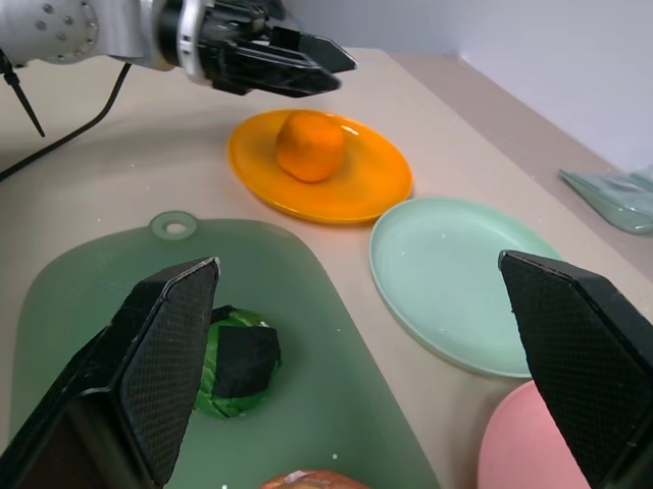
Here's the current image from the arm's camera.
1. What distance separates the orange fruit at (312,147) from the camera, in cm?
38.9
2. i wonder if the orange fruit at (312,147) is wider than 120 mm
No
